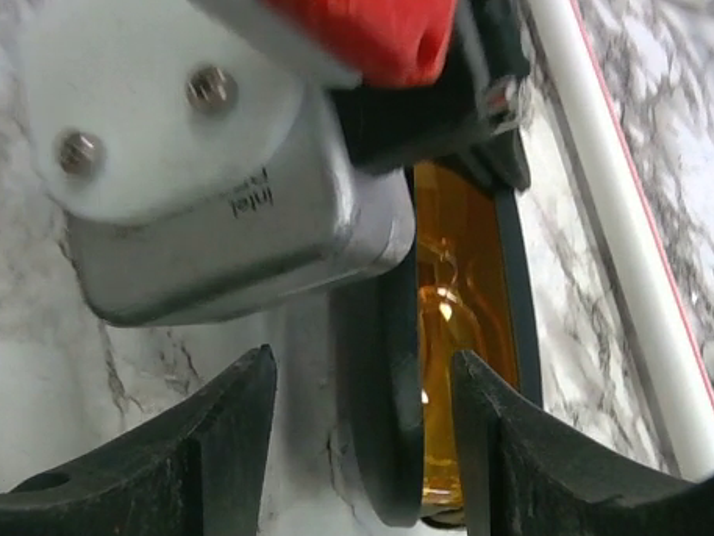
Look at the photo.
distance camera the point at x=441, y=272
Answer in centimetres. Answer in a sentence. The estimated depth of the point at x=441, y=272 from the camera is 20.4 cm.
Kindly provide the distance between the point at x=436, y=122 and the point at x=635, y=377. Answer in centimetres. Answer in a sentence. A straight line from the point at x=436, y=122 to the point at x=635, y=377 would be 27.9 cm long.
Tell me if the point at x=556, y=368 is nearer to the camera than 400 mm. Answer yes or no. Yes
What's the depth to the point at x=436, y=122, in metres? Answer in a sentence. The distance between the lens and the point at x=436, y=122 is 0.067 m.
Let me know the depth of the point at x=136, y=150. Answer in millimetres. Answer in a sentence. In this image, the depth of the point at x=136, y=150 is roughly 72 mm.
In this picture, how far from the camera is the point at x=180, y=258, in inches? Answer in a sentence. The z-distance from the camera to the point at x=180, y=258 is 2.9 in.
